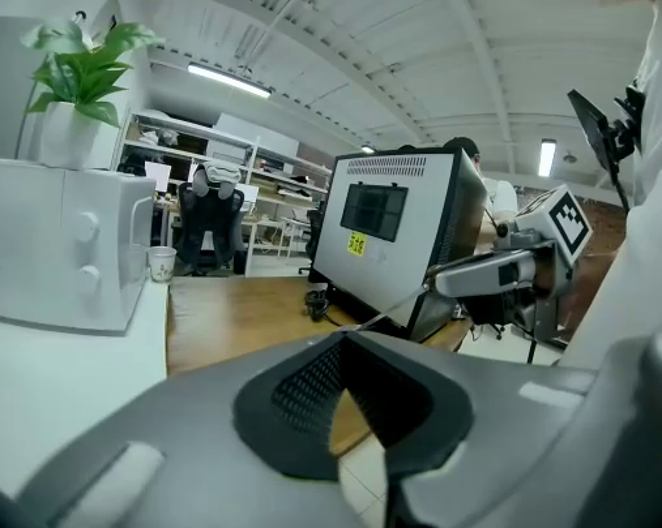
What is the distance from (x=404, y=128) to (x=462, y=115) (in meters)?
0.999

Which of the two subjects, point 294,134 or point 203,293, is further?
point 294,134

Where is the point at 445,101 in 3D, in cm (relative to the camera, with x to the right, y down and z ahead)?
(158.6, -221.1, 192.7)

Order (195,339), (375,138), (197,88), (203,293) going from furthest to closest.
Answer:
(375,138) → (197,88) → (203,293) → (195,339)

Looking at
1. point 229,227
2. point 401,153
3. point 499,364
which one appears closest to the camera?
point 499,364

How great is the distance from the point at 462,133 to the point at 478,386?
156.99 inches

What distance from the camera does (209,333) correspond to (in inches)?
14.69

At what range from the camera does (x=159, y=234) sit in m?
2.015

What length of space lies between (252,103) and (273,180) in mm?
1580

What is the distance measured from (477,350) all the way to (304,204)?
3.447 m

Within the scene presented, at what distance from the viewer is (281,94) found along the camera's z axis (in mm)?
2679

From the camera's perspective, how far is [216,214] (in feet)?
4.655

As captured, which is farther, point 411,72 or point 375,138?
point 375,138

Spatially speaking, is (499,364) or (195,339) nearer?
(499,364)

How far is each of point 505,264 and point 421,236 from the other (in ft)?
0.825

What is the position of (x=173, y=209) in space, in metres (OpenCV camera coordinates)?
(-1.510, -0.484, 1.550)

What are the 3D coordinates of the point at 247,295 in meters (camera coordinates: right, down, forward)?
(-0.248, 0.096, 0.566)

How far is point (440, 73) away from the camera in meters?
1.485

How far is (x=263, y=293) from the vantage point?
23.69 inches

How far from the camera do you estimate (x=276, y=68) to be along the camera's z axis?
200.9 centimetres

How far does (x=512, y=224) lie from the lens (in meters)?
0.184

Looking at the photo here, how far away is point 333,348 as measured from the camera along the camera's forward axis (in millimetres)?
101

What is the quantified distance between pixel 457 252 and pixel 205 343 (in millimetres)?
604
